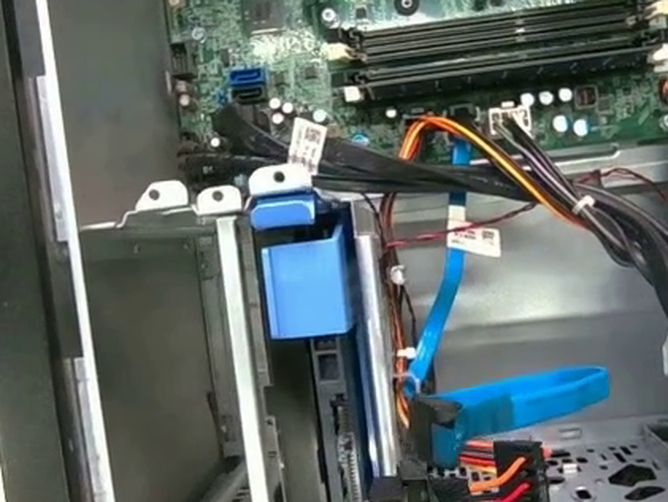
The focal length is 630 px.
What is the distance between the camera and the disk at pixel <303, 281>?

17.8 centimetres

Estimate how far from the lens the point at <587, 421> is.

32.5 centimetres

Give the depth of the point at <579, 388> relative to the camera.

16.1 centimetres

